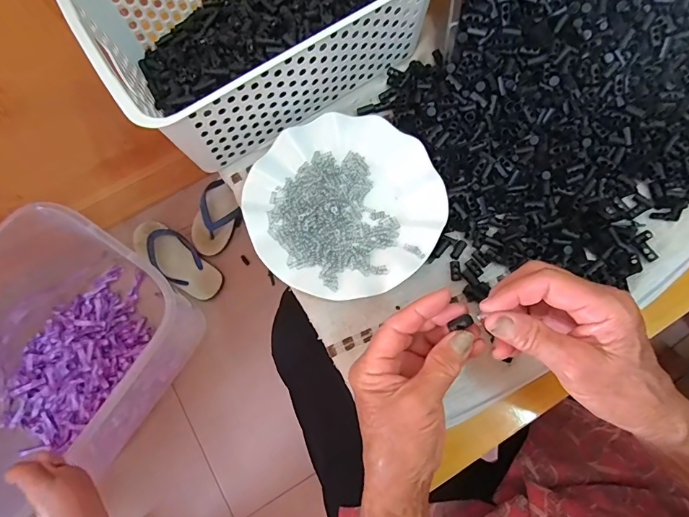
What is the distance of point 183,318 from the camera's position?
0.830m

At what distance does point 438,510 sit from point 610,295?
10.73 inches

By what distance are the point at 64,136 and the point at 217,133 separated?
538 mm

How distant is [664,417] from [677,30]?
0.357 metres

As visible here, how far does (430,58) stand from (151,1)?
11.65 inches

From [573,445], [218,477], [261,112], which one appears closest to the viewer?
[261,112]

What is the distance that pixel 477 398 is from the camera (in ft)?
1.174

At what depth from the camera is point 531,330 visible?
26.9 cm

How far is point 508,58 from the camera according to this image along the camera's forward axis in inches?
15.13

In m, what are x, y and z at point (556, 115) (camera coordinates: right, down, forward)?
(0.209, -0.140, 0.403)

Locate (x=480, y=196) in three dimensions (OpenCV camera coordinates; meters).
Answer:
(0.129, -0.059, 0.387)

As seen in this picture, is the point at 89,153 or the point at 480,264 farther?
the point at 89,153

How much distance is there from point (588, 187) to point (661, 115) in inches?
3.76

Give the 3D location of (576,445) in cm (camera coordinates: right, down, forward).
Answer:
(23.7, 19.1, 41.8)

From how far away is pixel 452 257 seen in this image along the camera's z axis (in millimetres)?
390

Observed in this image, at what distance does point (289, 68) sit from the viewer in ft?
1.136

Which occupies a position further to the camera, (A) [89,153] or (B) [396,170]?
(A) [89,153]

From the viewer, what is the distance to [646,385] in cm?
24.5

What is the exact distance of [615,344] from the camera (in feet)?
0.811

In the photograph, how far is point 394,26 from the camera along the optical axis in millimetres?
386

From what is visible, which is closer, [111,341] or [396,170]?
[396,170]

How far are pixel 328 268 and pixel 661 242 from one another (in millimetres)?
315

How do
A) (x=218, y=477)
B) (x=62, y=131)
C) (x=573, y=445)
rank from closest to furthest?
(x=573, y=445), (x=62, y=131), (x=218, y=477)
